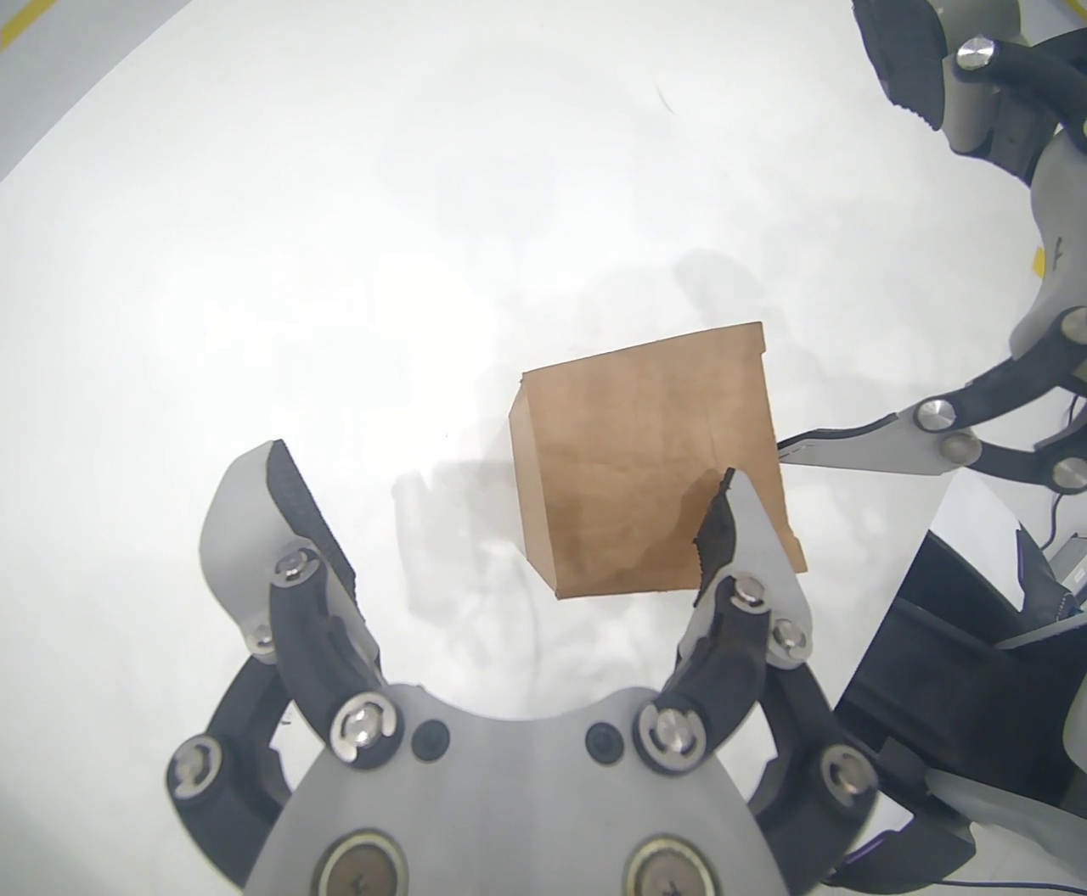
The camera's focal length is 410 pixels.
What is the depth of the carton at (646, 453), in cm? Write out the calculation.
Physical size ≈ 8.1 cm
Edges: (626, 347), (672, 589)
Size in the image = √((672 − 626)² + (589 − 347)²) = 246 px
Distance = focal length × physical size / size in the image = 410 × 8.1 / 246 = 13.5 cm
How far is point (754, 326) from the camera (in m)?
0.130
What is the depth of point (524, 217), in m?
0.237
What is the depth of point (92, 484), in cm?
19.7
